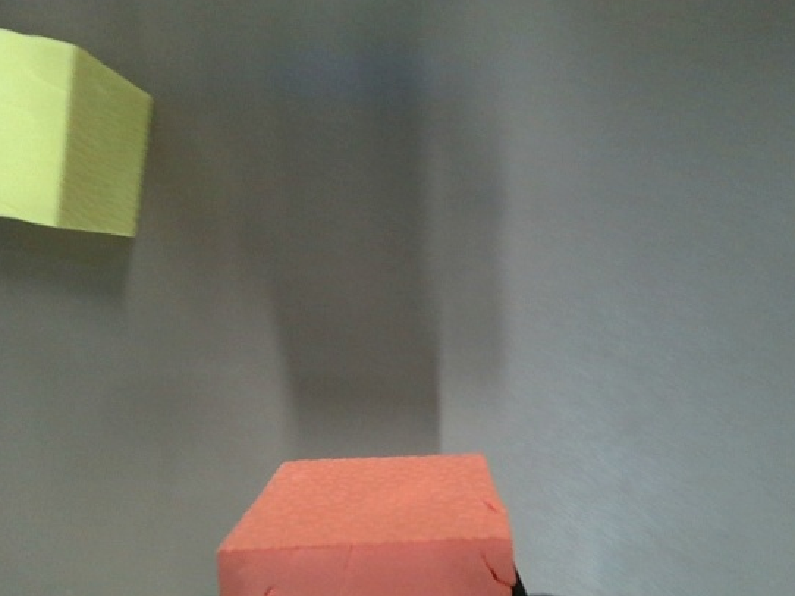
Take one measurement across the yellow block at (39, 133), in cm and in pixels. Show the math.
Real span ≈ 5.8 cm
Edge pixels: (29, 220), (52, 39)
Apparent span = √((52 - 29)² + (220 - 39)²) = 182 px
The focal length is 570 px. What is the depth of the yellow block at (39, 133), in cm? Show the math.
Distance = focal length × real span / apparent span = 570 × 5.8 / 182 = 18.2 cm
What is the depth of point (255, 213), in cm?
24.0
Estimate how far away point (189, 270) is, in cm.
24.6
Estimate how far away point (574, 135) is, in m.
0.22
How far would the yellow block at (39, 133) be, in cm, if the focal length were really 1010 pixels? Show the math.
Distance = focal length × real span / apparent span = 1010 × 5.8 / 182 = 32.2 cm
